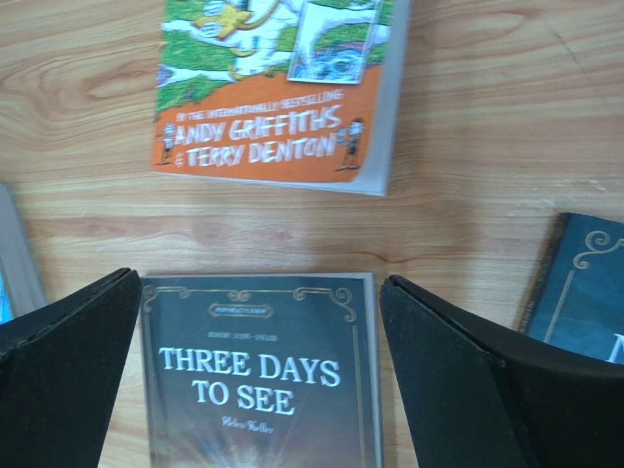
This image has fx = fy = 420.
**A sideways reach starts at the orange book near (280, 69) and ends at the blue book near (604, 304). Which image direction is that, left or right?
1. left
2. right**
2

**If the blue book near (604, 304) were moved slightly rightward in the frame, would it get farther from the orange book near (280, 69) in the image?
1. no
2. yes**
2

